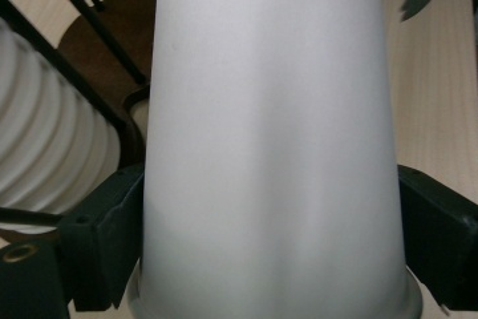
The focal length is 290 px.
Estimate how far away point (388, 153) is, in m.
0.067
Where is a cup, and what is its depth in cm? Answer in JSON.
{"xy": [267, 133], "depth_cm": 5.7}
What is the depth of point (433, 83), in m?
0.182
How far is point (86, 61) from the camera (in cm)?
21.7
